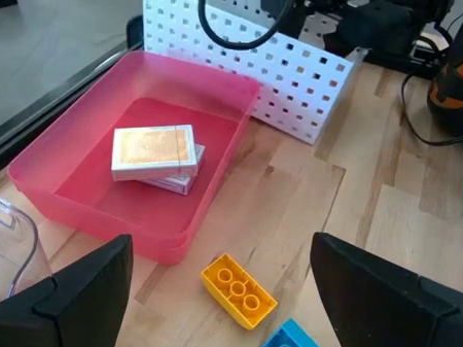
Confirm or deny: the yellow-orange brick seen at (240, 291) is wider than 1.7 centimetres. Yes.
Now determine: the small blue brick seen at (291, 345) or the yellow-orange brick seen at (240, 291), which is farther from the camera? yellow-orange brick
The yellow-orange brick seen at (240, 291) — how long is it? In cm, please. 6.5
Measure the straight-line distance from the small blue brick seen at (291, 345) to the yellow-orange brick seen at (240, 291). In cm, please. 6.1
